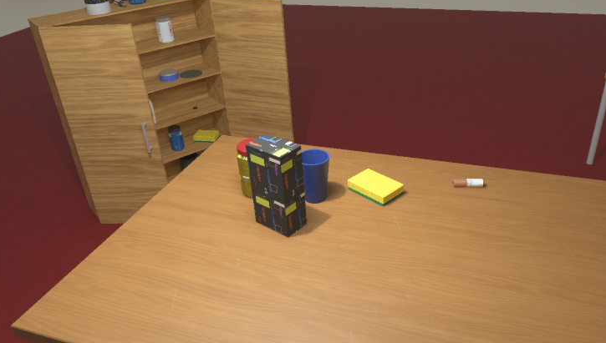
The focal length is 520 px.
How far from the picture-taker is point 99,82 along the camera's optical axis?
199.6 centimetres

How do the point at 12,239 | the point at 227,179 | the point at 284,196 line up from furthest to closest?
1. the point at 12,239
2. the point at 227,179
3. the point at 284,196

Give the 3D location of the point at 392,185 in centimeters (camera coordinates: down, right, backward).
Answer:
(3.2, 20.0, -116.3)

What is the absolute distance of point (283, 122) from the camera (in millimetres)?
2411

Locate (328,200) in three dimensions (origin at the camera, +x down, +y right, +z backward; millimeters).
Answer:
(66, 57, -1176)

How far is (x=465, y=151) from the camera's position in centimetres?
269.3

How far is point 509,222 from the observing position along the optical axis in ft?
3.479

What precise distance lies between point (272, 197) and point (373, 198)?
0.242 metres

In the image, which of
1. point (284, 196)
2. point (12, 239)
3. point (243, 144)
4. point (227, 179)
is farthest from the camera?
point (12, 239)

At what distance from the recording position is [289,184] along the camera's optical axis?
3.341ft

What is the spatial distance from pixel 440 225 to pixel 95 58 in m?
1.466

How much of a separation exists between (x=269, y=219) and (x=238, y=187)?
197 millimetres

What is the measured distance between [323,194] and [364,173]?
0.120 meters

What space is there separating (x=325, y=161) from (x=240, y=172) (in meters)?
0.203

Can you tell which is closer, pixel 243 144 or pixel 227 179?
pixel 243 144

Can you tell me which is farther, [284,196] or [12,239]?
[12,239]

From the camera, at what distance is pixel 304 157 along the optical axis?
1167mm

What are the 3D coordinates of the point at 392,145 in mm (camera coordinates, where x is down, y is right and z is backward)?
(-140, 482, -2802)

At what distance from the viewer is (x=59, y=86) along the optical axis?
6.621 feet

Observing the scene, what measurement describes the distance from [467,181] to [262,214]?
471mm

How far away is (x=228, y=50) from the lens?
92.47 inches

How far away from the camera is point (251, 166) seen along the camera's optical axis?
104.8cm
